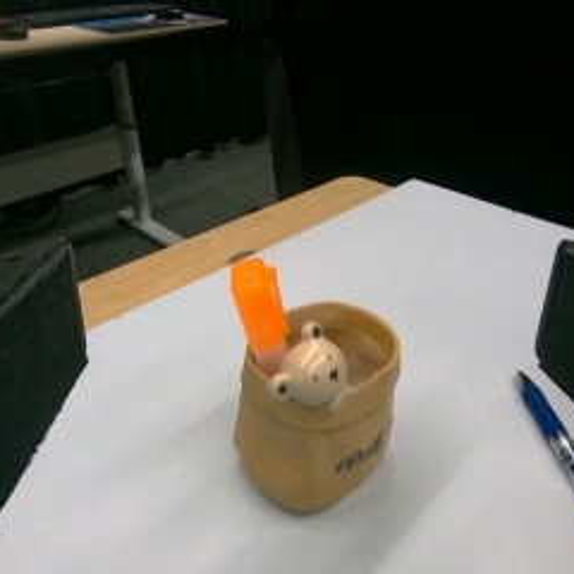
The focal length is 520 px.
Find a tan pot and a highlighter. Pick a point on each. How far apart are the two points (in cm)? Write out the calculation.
Tan pot: at (309, 448), depth ≈ 23.8 cm
Highlighter: at (252, 276), depth ≈ 22.4 cm
Gap in the image plane ≈ 8.3 cm
Depth gap = 23.8 − 22.4 = 1.4 cm
Distance = √(gap in the image plane² + depth gap²) = √(8.3² + 1.4²) = 8.4 cm
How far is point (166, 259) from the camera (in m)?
0.52
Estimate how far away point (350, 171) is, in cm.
138.7
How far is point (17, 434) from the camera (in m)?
0.08
